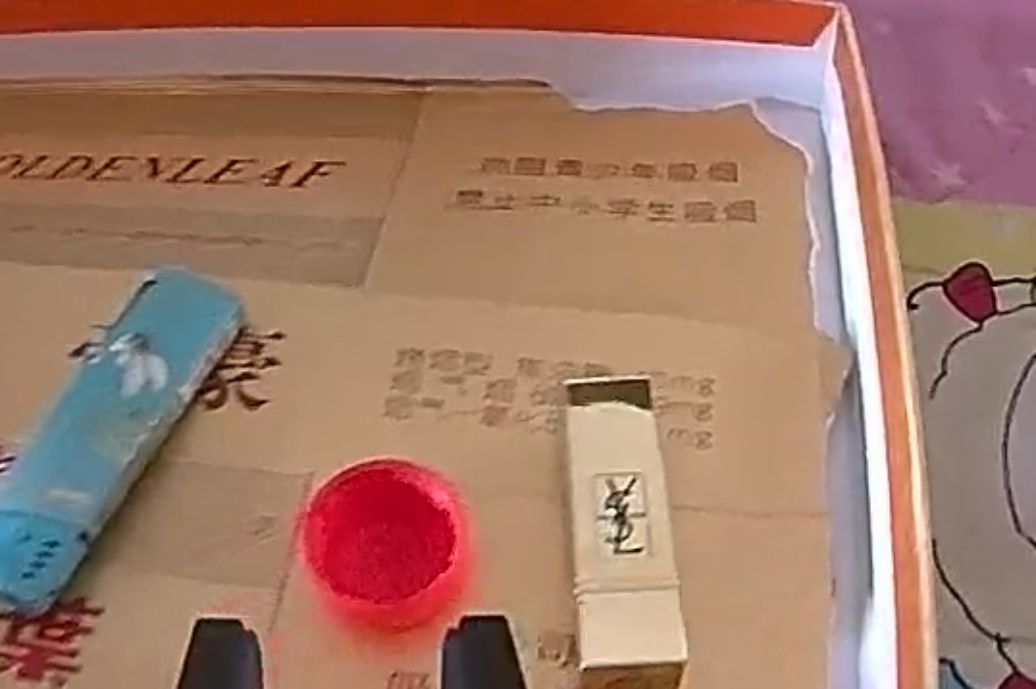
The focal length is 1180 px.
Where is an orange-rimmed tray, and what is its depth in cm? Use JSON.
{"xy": [353, 16], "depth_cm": 31.3}
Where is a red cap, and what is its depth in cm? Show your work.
Pixel: (384, 516)
Edge pixels: (385, 457), (385, 639)
Span in the image = 639 − 457 = 182 px
Physical span ≈ 3.4 cm
Distance = focal length × physical span ÷ span in the image = 1180 × 3.4 ÷ 182 = 22.0 cm
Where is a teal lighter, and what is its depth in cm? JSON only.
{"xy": [97, 439], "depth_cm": 23.5}
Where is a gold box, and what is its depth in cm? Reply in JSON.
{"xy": [622, 522], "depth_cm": 20.2}
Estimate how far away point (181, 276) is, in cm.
25.9
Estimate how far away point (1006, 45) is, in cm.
31.7
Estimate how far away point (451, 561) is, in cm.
21.0
